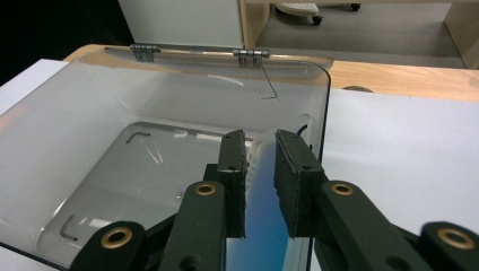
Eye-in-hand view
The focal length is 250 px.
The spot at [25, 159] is 6 centimetres above the tabletop.
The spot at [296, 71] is 9 centimetres above the tabletop.
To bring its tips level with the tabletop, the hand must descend 12 centimetres.
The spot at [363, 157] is 0 centimetres above the tabletop.
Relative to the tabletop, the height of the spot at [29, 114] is 9 centimetres.
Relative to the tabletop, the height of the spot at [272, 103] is 5 centimetres.
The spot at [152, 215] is 0 centimetres above the tabletop.
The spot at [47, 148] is 6 centimetres above the tabletop.
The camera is 21 centimetres above the tabletop.
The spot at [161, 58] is 9 centimetres above the tabletop.
